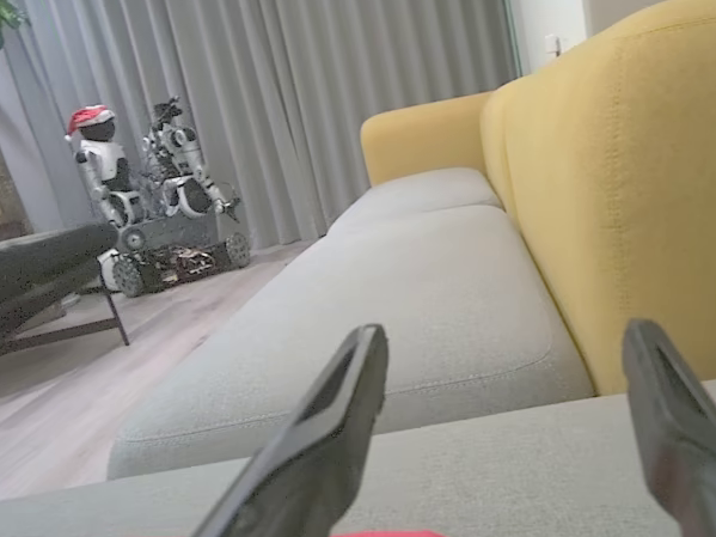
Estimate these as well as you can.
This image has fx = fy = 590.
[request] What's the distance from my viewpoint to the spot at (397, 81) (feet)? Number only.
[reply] 12.0
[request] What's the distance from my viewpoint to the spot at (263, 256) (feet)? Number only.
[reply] 12.2
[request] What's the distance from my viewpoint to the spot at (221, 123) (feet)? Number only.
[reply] 12.8
